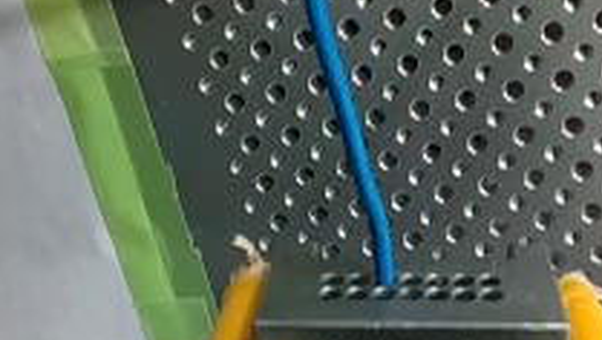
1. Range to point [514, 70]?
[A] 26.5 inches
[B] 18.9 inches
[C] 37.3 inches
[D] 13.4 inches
[D]
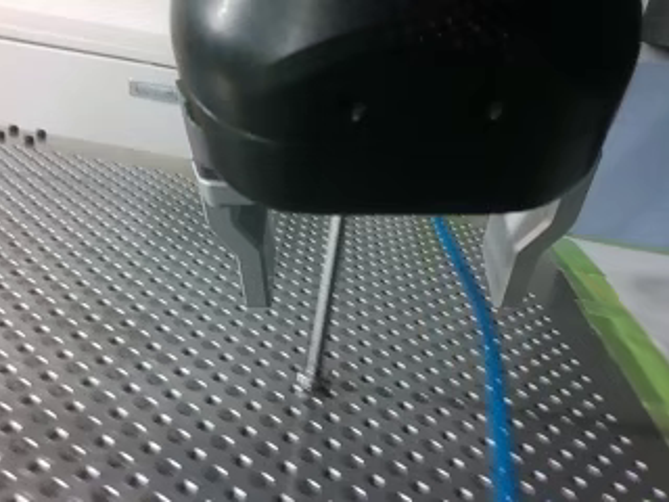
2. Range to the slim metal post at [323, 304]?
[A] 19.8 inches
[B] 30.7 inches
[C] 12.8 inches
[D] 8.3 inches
[C]
